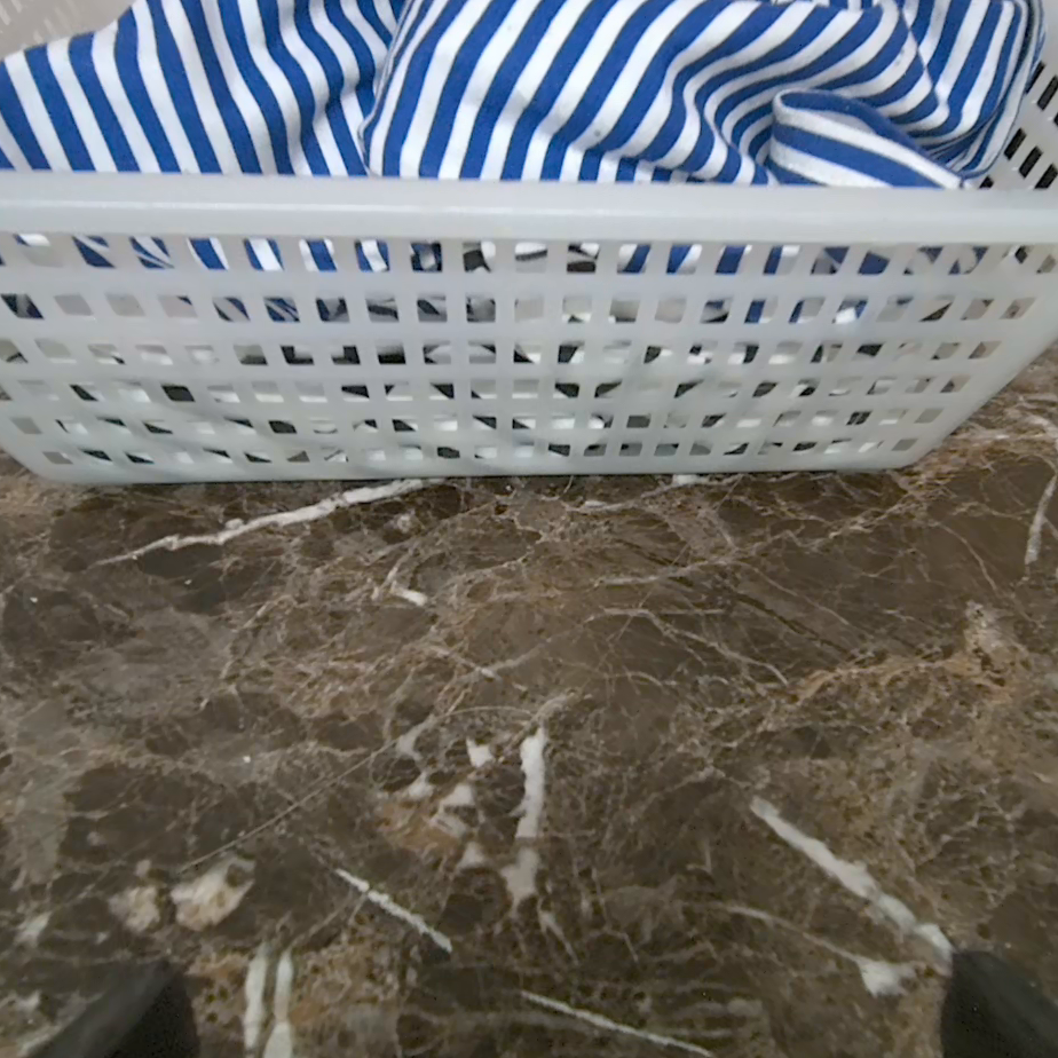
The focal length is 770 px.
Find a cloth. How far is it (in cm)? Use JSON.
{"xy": [601, 29], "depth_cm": 17.3}
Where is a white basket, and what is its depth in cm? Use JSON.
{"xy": [570, 353], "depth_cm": 18.6}
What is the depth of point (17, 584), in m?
0.21
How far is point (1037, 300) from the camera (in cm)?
17.6
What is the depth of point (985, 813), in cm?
18.8
